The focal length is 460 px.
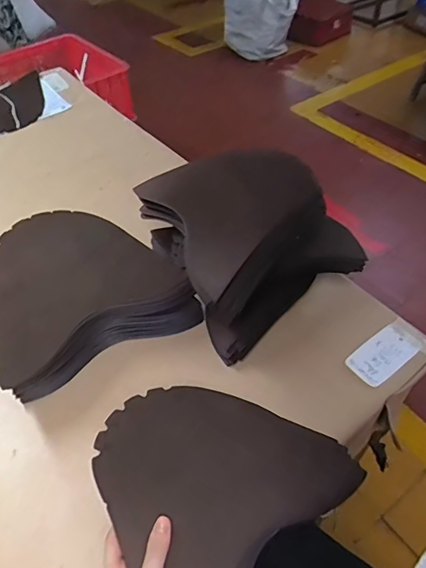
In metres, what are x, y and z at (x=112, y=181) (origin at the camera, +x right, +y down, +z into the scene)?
(-0.192, -0.196, 0.862)

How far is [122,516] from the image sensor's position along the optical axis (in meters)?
0.444

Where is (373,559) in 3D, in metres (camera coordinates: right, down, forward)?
(0.368, 0.630, 1.087)

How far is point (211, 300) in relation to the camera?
1.750 ft

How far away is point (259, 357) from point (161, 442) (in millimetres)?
184

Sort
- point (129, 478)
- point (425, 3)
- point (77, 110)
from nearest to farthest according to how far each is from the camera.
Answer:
point (129, 478), point (77, 110), point (425, 3)

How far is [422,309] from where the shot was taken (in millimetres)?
1452

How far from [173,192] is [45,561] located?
1.458 ft

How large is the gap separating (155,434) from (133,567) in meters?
0.122

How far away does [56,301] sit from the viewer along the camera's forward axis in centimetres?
54.0

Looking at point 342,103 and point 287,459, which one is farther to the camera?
point 342,103

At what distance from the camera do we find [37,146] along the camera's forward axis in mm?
964

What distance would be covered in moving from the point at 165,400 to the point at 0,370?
0.188m

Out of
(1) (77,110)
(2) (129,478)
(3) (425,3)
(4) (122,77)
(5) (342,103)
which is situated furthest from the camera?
(5) (342,103)

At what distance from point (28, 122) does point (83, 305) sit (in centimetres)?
65.4

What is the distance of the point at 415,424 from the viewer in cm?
125.9

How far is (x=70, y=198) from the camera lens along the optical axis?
85.5cm

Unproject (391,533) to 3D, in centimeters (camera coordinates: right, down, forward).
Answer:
(42.1, 58.8, 112.1)

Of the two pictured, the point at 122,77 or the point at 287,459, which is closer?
the point at 287,459

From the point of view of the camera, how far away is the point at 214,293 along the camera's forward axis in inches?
21.24

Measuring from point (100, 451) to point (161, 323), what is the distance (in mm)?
193

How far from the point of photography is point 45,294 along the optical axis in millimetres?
535

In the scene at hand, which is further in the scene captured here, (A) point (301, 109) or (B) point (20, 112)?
(A) point (301, 109)
